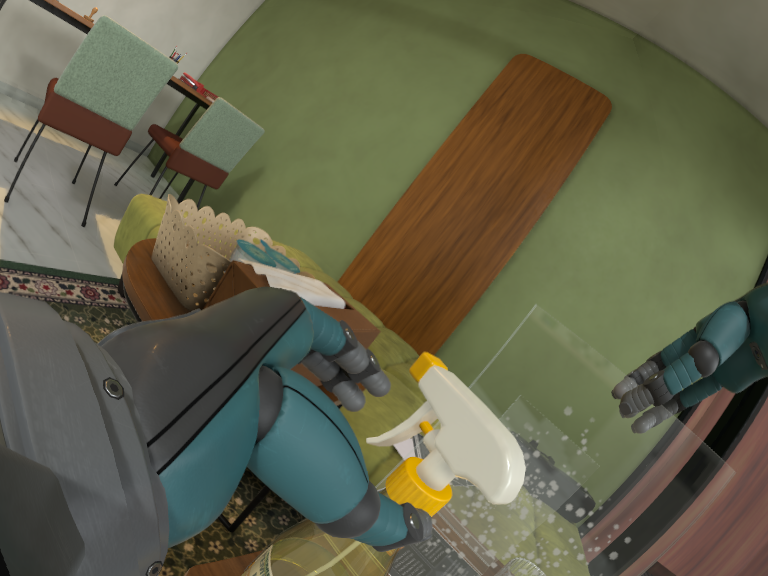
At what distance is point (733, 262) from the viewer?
50.85 inches

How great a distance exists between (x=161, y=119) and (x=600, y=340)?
3.74m

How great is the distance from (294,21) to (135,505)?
3318mm

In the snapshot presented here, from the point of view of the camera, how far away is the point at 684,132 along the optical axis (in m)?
1.43

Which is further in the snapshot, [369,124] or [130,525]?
[369,124]

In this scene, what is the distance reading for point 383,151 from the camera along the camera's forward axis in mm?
1995

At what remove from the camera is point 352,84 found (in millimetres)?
2125

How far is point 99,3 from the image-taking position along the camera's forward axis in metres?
1.54

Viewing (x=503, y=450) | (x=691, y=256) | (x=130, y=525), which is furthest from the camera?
(x=691, y=256)

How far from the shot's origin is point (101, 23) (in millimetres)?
742

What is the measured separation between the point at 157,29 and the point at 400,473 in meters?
3.46

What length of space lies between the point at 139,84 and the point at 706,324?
1606 mm

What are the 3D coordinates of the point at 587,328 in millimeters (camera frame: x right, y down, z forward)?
(961, 191, 1551)

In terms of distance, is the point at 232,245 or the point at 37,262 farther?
the point at 37,262

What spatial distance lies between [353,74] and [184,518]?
254.0 centimetres

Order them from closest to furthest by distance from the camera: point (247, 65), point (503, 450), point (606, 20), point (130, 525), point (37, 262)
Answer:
1. point (130, 525)
2. point (503, 450)
3. point (37, 262)
4. point (606, 20)
5. point (247, 65)

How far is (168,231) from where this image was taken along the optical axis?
0.42 meters

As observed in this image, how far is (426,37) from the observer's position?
6.538 ft

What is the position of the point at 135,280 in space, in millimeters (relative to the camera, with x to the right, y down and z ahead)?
(-299, -9, 373)

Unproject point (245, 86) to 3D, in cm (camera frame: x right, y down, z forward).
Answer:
(-109.3, -159.1, 246.7)

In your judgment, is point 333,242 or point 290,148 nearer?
point 333,242

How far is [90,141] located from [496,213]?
1.84 metres

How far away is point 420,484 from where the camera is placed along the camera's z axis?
0.546 feet
